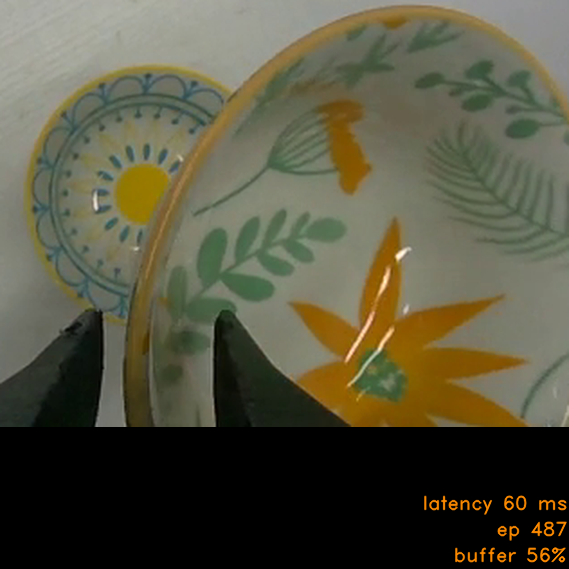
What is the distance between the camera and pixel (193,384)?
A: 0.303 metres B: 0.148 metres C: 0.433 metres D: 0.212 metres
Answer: B
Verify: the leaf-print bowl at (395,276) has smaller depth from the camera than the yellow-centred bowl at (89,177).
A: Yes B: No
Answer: A
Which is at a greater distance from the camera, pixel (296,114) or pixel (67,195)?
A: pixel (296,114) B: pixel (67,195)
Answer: B
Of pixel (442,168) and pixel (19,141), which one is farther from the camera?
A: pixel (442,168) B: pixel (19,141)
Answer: B
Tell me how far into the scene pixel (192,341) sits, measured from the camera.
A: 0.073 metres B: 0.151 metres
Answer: B
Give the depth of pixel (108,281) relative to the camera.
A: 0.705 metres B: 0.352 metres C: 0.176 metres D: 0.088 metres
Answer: B
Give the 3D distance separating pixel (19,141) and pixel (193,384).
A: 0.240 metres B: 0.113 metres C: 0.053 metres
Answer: A
